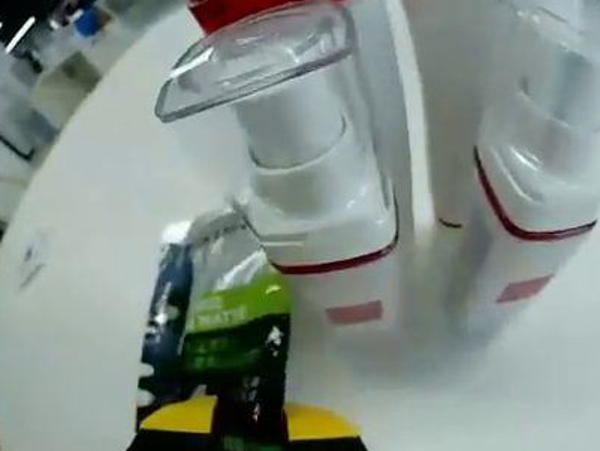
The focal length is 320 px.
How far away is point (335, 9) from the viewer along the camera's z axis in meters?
0.044

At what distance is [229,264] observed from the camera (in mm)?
154

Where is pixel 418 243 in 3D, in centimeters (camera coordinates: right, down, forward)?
(5.7, 0.8, 14.6)

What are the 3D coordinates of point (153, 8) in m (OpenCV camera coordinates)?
(-0.742, -1.238, 1.321)

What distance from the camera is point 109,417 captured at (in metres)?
0.141

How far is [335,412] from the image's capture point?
116 mm

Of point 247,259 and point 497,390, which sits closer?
point 497,390

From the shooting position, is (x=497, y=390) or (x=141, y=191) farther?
(x=141, y=191)

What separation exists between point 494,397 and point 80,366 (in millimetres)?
249

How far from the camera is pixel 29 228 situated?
1.053ft

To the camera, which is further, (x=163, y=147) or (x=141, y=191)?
(x=163, y=147)

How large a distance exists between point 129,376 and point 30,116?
401.7 centimetres

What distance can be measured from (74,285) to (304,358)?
0.211 metres

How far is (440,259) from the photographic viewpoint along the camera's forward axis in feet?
0.454

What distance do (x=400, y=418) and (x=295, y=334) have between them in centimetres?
6.1

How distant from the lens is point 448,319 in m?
0.123

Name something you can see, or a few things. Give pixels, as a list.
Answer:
- white table [593,436]

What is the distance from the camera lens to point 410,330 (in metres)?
0.126
